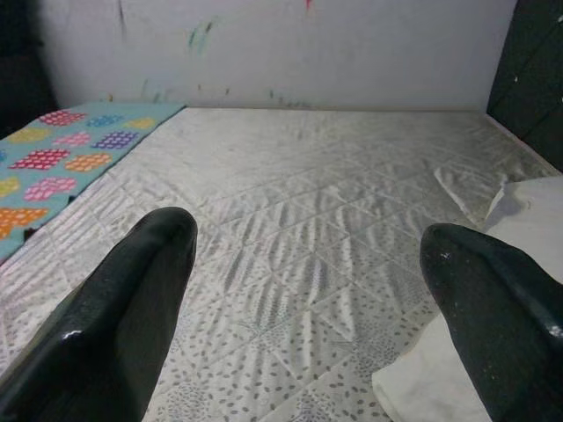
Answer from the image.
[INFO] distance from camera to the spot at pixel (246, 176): 94.7 centimeters.
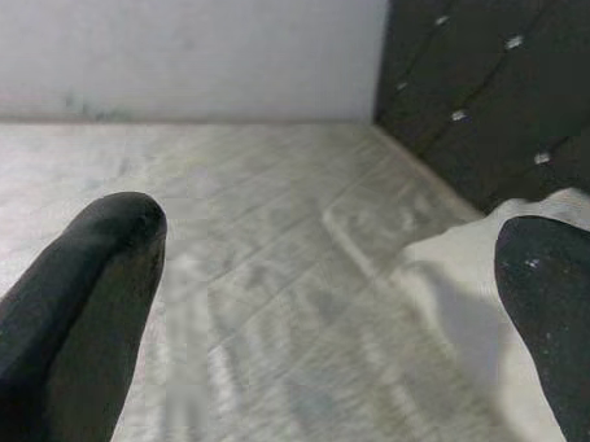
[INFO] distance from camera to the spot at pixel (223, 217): 98.2 centimeters.
